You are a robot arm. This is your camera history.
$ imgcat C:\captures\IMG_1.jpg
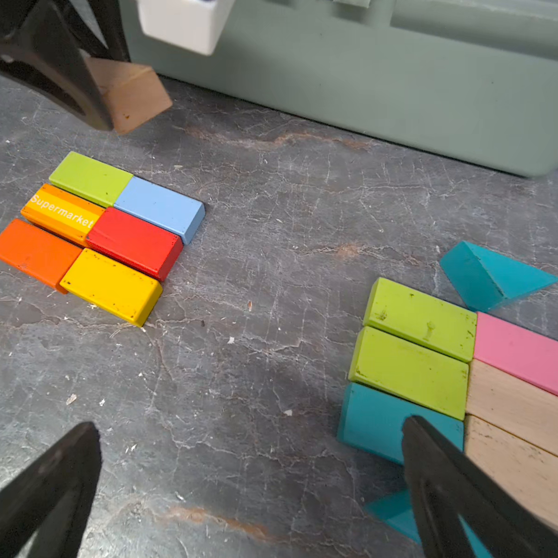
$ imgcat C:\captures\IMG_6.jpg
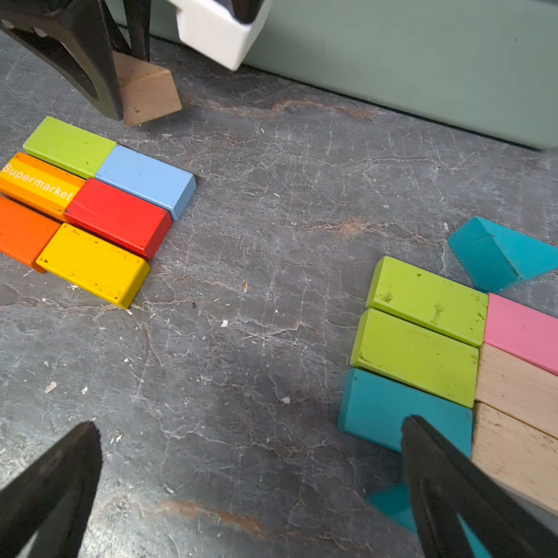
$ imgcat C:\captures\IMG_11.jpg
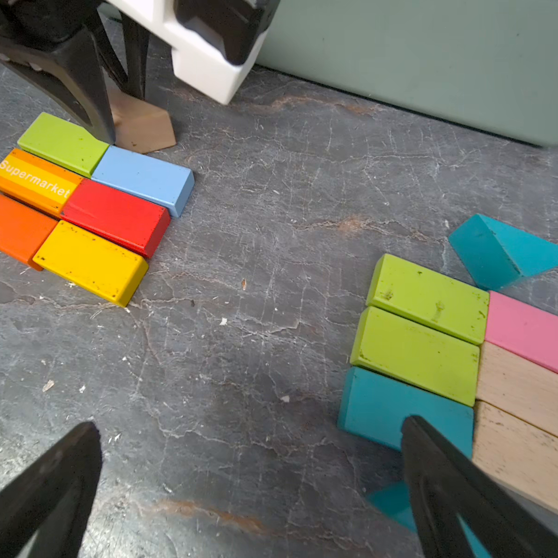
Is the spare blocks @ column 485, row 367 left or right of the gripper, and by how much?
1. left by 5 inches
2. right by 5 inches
2. right by 5 inches
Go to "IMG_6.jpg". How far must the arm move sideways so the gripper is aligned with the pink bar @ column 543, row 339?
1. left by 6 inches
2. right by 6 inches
2. right by 6 inches
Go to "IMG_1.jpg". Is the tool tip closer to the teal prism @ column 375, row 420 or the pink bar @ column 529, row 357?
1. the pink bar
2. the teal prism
2. the teal prism
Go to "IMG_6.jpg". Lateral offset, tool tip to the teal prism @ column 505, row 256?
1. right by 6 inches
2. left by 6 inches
1. right by 6 inches
